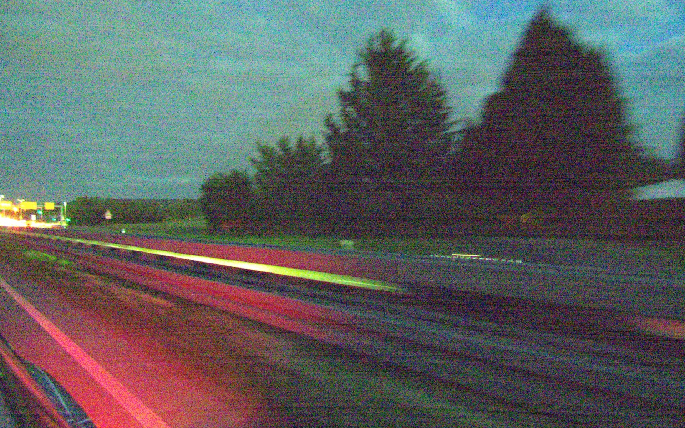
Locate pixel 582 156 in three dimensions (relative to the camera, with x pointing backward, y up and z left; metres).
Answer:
(-15.91, 2.44, -10.95)

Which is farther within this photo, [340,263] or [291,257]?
[291,257]

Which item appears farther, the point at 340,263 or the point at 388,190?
the point at 388,190

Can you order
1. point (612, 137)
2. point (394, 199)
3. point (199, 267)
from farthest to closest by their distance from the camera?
point (394, 199) → point (612, 137) → point (199, 267)

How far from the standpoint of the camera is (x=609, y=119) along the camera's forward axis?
16.5 meters

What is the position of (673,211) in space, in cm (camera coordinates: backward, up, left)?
(-1546, 6, -1462)

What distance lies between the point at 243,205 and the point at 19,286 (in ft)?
89.5

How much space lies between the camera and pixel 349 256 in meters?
18.4

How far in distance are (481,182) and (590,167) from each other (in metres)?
5.10

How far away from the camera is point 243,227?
115 ft

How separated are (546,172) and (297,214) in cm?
1866

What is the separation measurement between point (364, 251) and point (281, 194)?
1652cm

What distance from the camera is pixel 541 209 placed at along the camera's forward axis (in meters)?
18.8

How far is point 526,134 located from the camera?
55.0ft

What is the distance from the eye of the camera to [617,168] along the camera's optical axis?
16.4 m

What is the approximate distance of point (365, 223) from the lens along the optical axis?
25970mm

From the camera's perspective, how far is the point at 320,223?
28.3 meters

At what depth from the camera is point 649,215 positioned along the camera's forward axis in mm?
16040

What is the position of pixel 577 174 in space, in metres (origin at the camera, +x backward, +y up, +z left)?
(-16.61, 1.71, -11.24)

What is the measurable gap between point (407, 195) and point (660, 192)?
41.8 ft

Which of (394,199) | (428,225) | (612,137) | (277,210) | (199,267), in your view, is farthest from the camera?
(277,210)

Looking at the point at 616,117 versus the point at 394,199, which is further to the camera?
the point at 394,199

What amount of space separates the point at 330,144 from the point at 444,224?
1312cm
